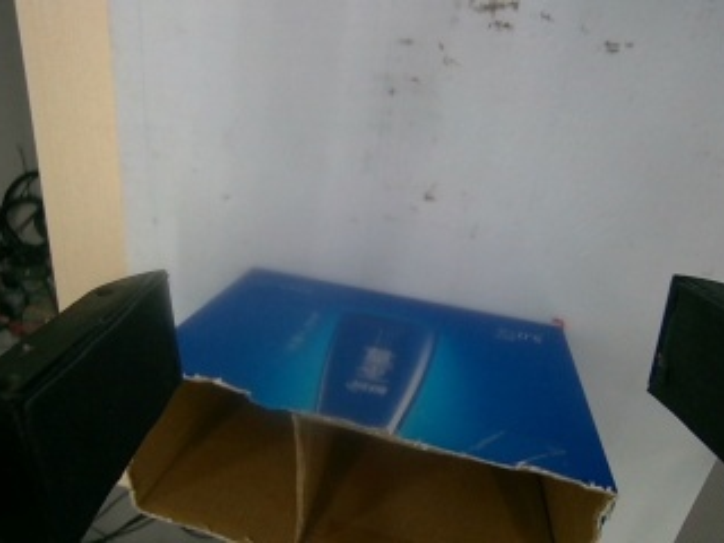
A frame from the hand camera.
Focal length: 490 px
### Which one's further back, the carton at pixel (383, 385) or point (614, 428)? Tell me briefly.
That would be point (614, 428).

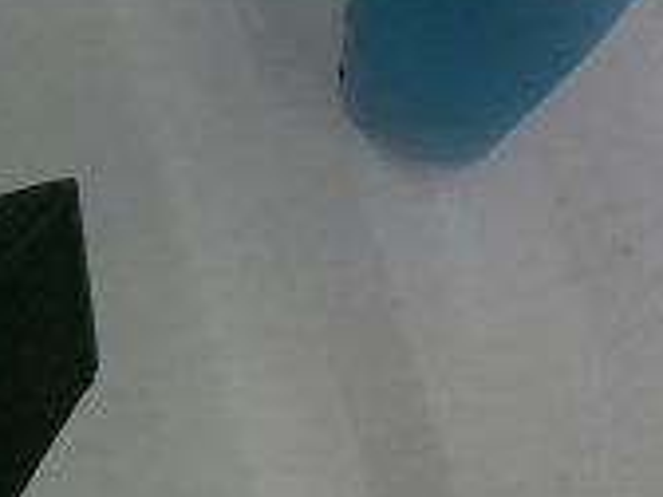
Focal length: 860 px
### Which one's further back, point (45, 353) or point (625, 21)? Tell me briefly.
That would be point (625, 21).

